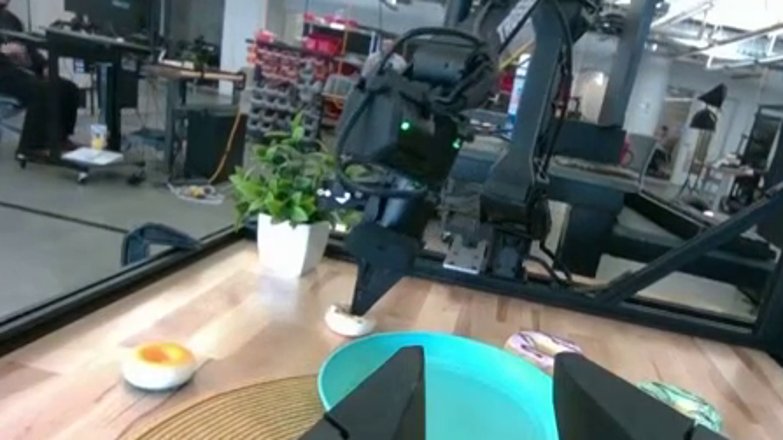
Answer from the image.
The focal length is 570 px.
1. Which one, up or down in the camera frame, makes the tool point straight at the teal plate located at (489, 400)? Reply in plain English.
From the wrist cam's viewpoint, getting the tool on the teal plate located at (489, 400) means going down.
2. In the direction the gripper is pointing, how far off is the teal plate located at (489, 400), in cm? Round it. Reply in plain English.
Along where the gripper points, the separation between its tips and the teal plate located at (489, 400) is 34 cm.
